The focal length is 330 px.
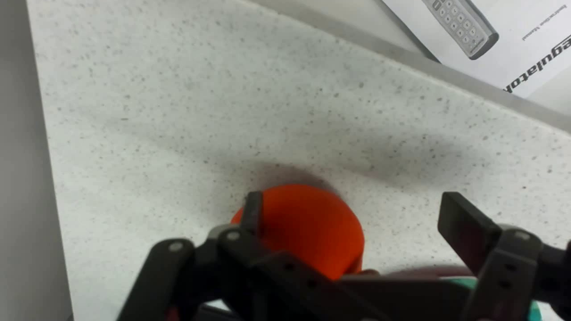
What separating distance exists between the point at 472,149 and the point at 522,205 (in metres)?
0.050

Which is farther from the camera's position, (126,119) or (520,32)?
(520,32)

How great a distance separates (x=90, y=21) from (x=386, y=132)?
0.162 metres

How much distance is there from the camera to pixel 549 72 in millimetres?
278

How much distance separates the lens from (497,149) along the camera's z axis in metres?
0.166

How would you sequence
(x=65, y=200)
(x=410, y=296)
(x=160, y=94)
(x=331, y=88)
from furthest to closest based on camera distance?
(x=65, y=200)
(x=160, y=94)
(x=331, y=88)
(x=410, y=296)

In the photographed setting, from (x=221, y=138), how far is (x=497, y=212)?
0.546ft

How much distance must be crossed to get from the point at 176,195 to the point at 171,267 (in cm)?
14.2

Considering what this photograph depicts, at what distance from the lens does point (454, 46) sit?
0.275m

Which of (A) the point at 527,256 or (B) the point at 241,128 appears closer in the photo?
(A) the point at 527,256

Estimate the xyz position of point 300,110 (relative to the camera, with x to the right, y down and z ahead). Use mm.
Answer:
(8, -27, 174)

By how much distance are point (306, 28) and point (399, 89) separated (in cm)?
5.2

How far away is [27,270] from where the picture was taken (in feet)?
1.311

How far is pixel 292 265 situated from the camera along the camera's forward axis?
93mm

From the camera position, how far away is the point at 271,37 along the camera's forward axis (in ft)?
0.505

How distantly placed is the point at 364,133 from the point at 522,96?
20.6cm

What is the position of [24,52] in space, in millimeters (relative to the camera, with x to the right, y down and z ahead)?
(-225, -93, 281)

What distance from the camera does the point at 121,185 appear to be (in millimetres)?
238

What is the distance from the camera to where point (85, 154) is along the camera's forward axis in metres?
0.226

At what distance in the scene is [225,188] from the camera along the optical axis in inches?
8.63

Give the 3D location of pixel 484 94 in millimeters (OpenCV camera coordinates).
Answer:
(95, -32, 158)

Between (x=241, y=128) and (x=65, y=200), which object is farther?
(x=65, y=200)

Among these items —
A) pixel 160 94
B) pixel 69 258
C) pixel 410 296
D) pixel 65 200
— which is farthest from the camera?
pixel 69 258
